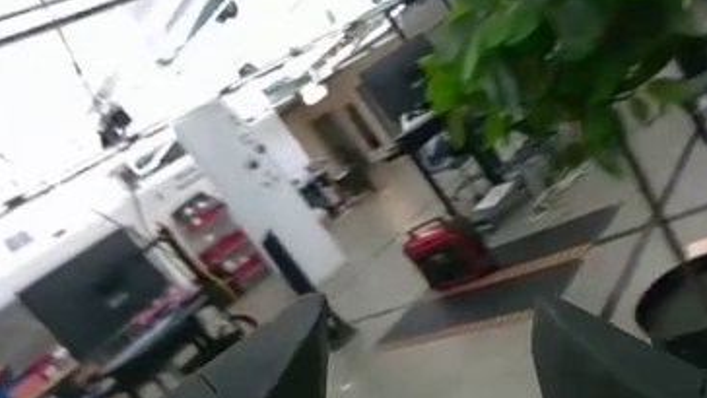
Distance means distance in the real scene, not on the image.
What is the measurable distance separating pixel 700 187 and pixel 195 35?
12.248 feet

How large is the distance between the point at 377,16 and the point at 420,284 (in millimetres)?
2291

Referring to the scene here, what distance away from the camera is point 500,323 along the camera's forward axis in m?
3.078

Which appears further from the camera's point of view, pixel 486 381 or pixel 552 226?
pixel 552 226

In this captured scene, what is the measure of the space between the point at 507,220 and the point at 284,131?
2.043 meters

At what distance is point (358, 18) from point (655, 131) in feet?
8.200

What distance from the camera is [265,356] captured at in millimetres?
80

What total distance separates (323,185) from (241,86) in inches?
41.73

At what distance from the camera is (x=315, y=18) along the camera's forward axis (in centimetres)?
516.3

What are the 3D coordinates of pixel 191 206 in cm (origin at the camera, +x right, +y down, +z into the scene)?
(-125.6, 6.2, 494.0)

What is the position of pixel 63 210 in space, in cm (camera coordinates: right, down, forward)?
(-209.3, 8.6, 460.4)

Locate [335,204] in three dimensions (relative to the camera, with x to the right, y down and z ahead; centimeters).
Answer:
(-15.3, 5.2, 543.7)

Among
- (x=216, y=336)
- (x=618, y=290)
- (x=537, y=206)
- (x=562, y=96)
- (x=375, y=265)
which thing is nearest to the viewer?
(x=562, y=96)

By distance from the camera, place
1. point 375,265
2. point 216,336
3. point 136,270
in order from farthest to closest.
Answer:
1. point 375,265
2. point 216,336
3. point 136,270

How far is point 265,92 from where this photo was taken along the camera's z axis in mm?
5242

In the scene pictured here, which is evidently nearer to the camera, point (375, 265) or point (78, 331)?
point (78, 331)

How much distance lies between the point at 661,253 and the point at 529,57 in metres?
2.546

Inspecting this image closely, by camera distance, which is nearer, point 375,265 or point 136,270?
point 136,270

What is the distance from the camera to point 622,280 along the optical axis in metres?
2.654

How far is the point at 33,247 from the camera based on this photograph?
4.475m

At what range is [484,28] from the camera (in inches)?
16.82

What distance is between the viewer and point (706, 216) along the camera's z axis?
2.702 m

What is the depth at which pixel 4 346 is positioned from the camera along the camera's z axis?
13.078 ft
